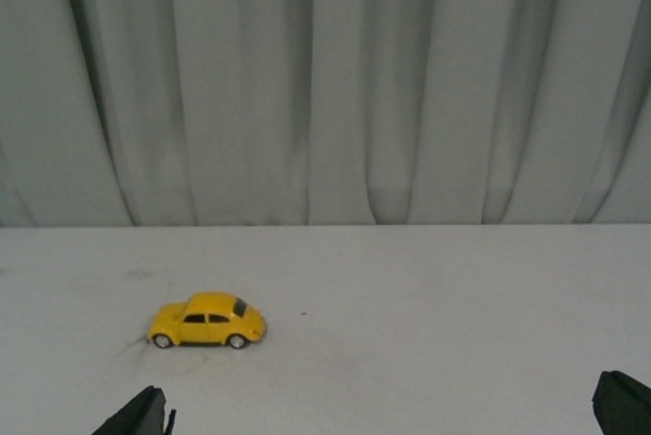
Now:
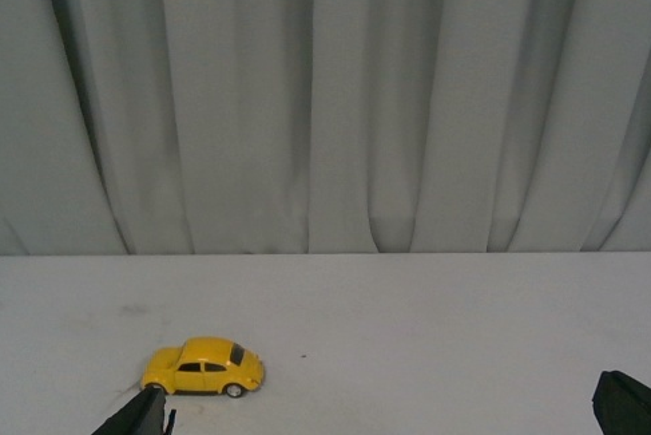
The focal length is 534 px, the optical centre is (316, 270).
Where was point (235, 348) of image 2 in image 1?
[238, 302]
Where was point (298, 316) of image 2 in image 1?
[298, 283]
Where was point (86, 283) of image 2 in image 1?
[93, 252]
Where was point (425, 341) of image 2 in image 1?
[420, 306]
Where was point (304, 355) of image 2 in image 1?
[303, 318]
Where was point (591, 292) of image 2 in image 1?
[581, 261]
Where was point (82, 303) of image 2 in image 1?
[90, 270]
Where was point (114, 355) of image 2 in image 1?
[122, 318]
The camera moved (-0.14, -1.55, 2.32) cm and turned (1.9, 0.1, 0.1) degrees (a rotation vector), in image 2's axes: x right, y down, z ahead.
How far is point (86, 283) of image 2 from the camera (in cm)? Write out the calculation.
Same point in image 1: (93, 252)
Lens distortion: small
With the camera's turn undone = (93, 252) rotated by (-1.9, -0.1, -0.1) degrees = (92, 270)
Disparity in y = 270 - 283 = -13 px
Pixels from centre = 270 - 270 = 0 px
Depth = (focal length * move down - pixels from centre * move ahead) / disparity = (534 * (-1.55) - 0 * 2.32) / (-13) = (-827.7 - 0) / (-13) = -827.7 / (-13) = 63.7 cm
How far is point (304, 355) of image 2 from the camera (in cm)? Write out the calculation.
Same point in image 1: (303, 318)
Lens distortion: small
With the camera's turn undone = (303, 318) rotated by (-1.9, -0.1, -0.1) degrees = (302, 336)
Disparity in y = 336 - 355 = -19 px
Pixels from centre = 336 - 270 = 66 px
Depth = (focal length * move down - pixels from centre * move ahead) / disparity = (534 * (-1.55) - 66 * 2.32) / (-19) = (-827.7 - 153.12) / (-19) = -980.82 / (-19) = 51.6 cm
